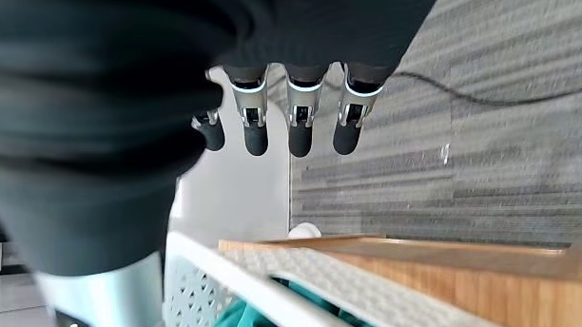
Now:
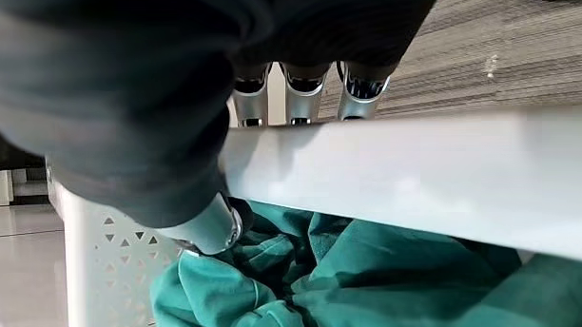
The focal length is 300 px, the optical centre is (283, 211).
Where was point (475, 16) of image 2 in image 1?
[427, 113]
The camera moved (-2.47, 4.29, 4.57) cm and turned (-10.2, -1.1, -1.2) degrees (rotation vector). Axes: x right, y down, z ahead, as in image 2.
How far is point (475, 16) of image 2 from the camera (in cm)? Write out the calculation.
In image 1: (427, 113)
Lens distortion: small
With the camera's turn undone = (427, 113) rotated by (10.2, 1.1, 1.2) degrees = (449, 52)
Shift in y = 52 - 16 = 36 px
Pixels from centre = 52 - 211 = -159 px
Depth = (focal length * move down - pixels from centre * move ahead) / shift = (300 * 4.29 - (-159) * 4.57) / 36 = (1287 - (-726.63)) / 36 = 2013.63 / 36 = 55.9 cm
